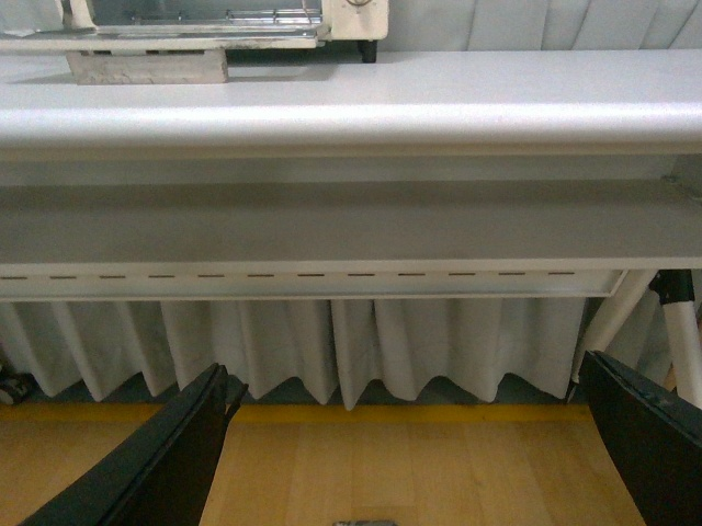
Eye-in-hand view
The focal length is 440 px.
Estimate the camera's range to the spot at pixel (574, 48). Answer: That's 64.2 cm.
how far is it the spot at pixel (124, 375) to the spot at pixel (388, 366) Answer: Looks like 57.4 cm.
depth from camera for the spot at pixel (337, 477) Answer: Maybe 82.1 cm.
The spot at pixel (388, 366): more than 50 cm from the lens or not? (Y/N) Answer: Y
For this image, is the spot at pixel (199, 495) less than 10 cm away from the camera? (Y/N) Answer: Y
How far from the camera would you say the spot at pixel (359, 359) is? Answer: The spot at pixel (359, 359) sits about 88.4 cm away.
